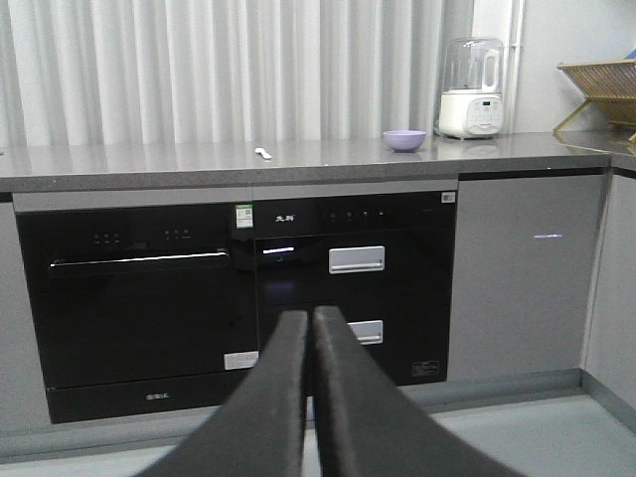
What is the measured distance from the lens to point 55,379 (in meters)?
1.348

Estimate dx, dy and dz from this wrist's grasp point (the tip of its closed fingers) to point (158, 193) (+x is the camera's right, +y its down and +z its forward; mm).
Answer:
(-384, -91, 1149)

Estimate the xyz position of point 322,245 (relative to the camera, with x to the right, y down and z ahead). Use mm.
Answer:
(42, 82, 1385)

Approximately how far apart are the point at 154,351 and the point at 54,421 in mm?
343

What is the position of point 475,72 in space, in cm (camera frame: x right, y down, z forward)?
(62.1, -53.8, 183.5)

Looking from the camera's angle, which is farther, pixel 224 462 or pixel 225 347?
pixel 225 347

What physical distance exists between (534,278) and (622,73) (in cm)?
80.9

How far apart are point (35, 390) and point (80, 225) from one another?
48.7 cm

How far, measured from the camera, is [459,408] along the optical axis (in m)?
1.614

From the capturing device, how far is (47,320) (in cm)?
130.0

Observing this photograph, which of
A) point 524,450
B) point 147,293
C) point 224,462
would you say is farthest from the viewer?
point 524,450

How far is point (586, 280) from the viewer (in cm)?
155.7

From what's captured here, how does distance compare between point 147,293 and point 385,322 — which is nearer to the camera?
point 147,293

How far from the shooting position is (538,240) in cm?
149.0

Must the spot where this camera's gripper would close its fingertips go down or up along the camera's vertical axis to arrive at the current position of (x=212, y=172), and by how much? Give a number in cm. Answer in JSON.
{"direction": "up", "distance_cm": 14.6}

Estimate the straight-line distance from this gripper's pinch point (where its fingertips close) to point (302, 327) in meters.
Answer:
0.019

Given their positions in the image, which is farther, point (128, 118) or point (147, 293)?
point (128, 118)

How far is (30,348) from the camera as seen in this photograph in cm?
131.2

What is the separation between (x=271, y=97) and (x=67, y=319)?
3.474 feet

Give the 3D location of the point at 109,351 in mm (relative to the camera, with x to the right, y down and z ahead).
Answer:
(-541, 367, 1355)

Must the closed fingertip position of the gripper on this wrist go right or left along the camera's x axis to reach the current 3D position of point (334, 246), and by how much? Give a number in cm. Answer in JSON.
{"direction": "right", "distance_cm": 7.5}

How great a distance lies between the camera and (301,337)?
99 mm

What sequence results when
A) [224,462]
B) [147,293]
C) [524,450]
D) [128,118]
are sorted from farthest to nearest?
[128,118] > [524,450] > [147,293] > [224,462]

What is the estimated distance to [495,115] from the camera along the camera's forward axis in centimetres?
180.2

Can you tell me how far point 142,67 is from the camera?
178.4 cm

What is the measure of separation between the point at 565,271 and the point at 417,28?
1.046 metres

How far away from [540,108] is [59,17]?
1.857m
